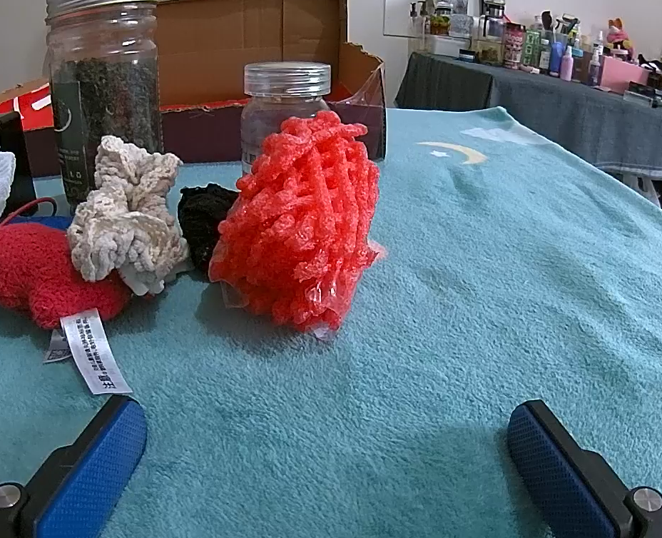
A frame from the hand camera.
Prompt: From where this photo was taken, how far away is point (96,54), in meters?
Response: 0.160 m or so.

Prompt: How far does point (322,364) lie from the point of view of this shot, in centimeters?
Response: Roughly 13.1 cm.

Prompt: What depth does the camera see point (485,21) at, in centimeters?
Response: I'd say 113.6 cm.

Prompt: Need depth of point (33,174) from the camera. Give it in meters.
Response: Point (33,174) sits about 0.287 m away.

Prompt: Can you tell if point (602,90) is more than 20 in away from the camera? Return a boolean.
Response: true

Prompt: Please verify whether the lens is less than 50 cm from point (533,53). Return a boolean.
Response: false

